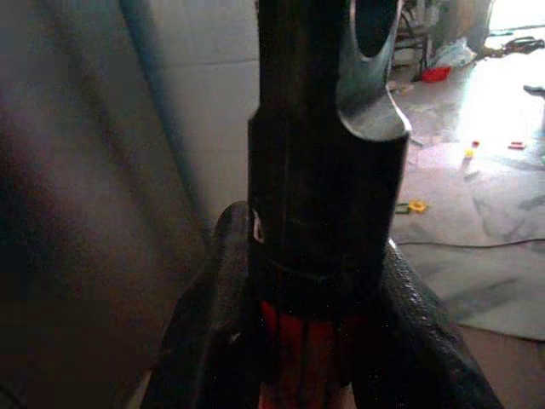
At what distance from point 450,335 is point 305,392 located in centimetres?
3.2

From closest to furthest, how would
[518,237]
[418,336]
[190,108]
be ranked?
[418,336] < [190,108] < [518,237]

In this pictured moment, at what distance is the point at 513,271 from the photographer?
1.028m

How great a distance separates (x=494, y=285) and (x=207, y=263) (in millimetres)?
1144

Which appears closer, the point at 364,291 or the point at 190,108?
the point at 364,291

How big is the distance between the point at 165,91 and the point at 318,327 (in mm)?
919

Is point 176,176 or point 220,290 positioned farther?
point 176,176

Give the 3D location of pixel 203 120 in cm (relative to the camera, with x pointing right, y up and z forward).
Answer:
(-18.6, 21.0, 88.5)

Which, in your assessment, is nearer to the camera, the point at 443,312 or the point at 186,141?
the point at 443,312

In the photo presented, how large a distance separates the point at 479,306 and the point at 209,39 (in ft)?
3.167

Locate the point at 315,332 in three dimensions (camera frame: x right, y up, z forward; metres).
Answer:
(0.007, -0.023, 0.062)

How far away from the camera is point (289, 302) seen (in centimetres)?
6.0

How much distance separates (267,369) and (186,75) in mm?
863

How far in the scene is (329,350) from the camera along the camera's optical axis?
6.5cm

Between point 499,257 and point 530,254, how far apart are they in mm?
91

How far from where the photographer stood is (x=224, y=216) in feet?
0.289

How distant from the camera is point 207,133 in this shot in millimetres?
902

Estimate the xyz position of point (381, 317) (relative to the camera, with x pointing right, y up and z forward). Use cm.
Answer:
(1.9, -2.1, 6.3)

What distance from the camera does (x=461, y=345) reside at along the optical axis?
0.187ft

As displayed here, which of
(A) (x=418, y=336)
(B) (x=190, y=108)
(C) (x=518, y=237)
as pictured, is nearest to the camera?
(A) (x=418, y=336)

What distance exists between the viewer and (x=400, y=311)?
0.061 meters

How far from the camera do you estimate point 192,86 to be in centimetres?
84.4

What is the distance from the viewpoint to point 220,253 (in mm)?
72
